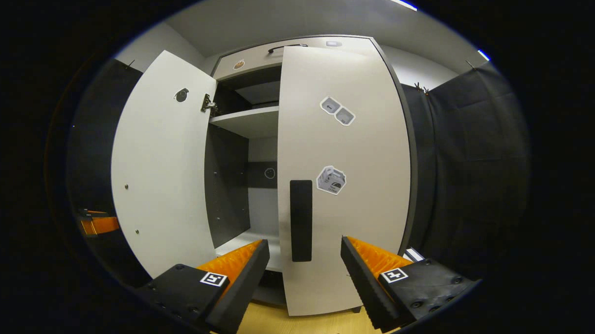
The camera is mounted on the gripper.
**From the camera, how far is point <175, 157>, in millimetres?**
~273 mm

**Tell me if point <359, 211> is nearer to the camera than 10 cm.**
nope

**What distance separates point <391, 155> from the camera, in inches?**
~9.9 in

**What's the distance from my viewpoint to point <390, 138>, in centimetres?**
~25.4 cm

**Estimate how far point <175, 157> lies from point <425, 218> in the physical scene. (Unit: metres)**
~1.265 m

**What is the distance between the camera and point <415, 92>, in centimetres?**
~81.4 cm

